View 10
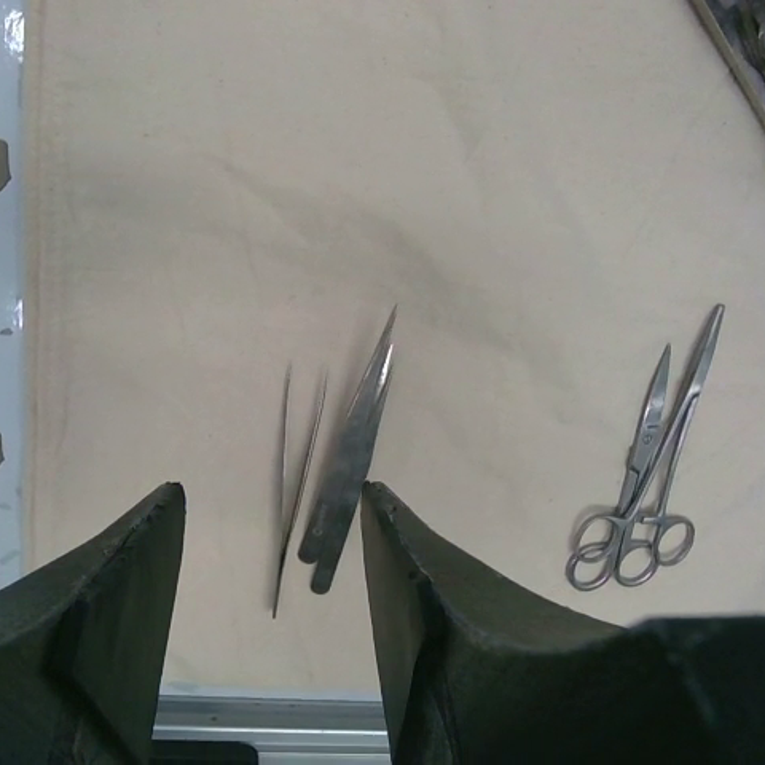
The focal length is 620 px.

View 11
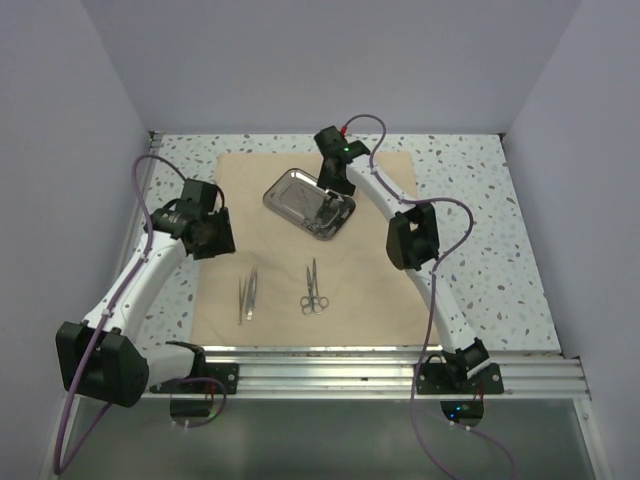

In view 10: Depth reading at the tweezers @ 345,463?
28.8 centimetres.
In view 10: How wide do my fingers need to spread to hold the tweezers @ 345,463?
1.9 centimetres.
